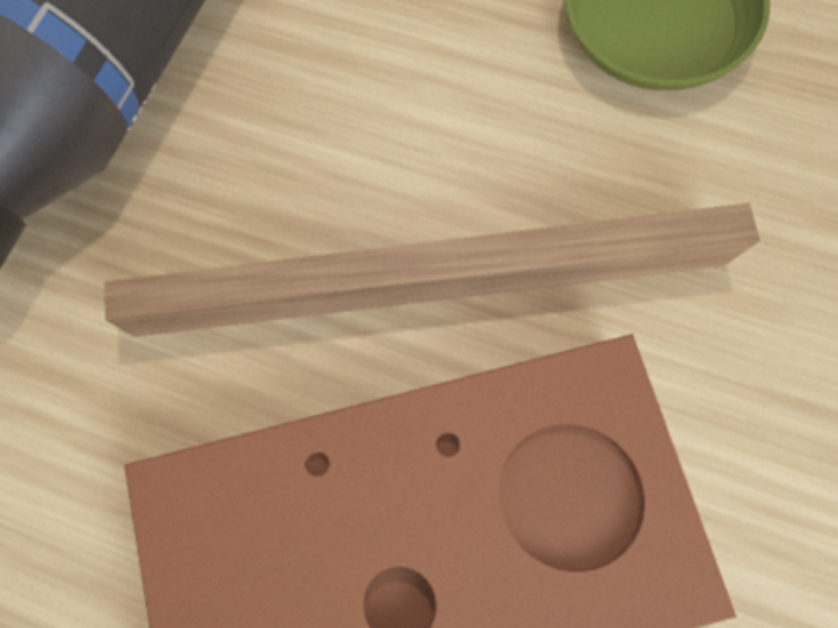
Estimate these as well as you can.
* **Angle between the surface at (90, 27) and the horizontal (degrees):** 52
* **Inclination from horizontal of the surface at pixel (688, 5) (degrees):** 0
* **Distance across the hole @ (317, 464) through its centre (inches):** 0.2
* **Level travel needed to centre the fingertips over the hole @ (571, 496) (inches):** 1.6
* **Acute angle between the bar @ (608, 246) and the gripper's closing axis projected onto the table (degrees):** 5
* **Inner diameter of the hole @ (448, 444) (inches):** 0.2
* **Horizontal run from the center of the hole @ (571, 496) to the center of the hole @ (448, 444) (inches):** 1.1
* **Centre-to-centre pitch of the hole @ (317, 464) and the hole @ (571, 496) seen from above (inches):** 2.1
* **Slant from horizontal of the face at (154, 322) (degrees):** 89
